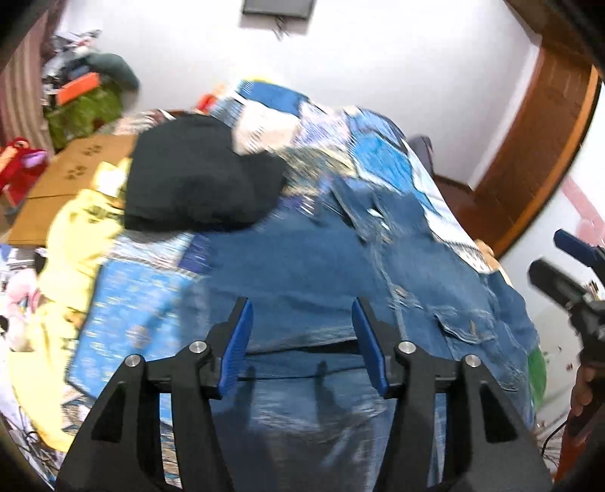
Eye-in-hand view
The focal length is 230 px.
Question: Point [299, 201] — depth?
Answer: 0.385 m

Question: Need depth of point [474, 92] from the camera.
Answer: 1.140 m

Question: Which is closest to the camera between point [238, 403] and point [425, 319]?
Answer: point [238, 403]

